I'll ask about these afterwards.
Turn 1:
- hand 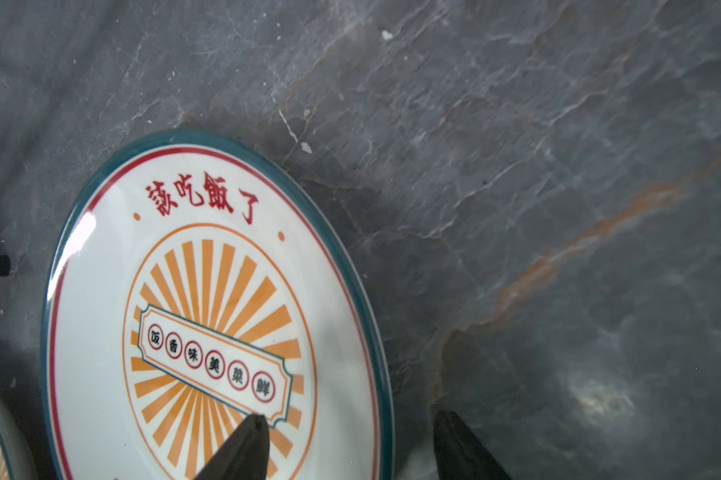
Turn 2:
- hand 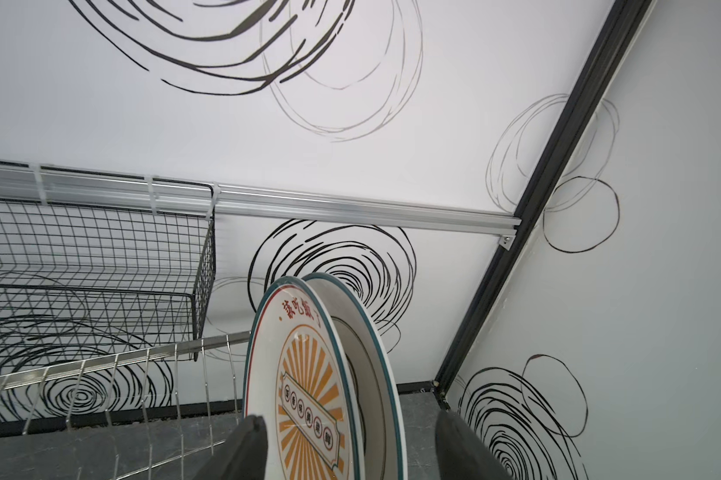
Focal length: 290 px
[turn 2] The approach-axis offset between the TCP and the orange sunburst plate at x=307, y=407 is 0.082 m.
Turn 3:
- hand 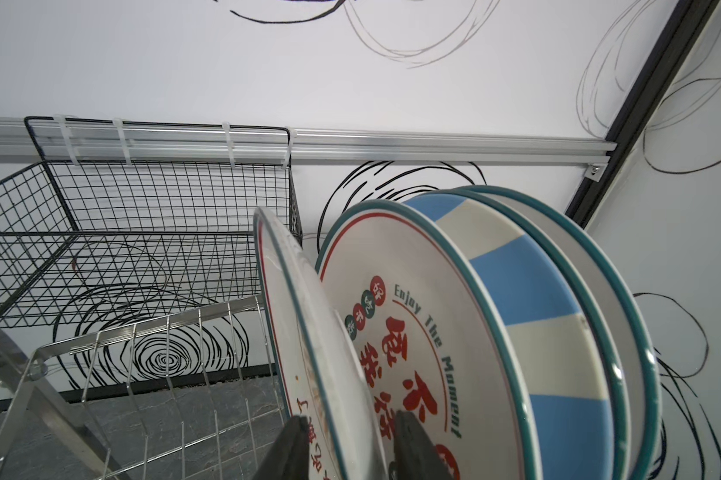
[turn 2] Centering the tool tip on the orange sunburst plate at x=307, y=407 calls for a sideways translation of 0.029 m left.
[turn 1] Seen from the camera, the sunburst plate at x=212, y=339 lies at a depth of 0.137 m.
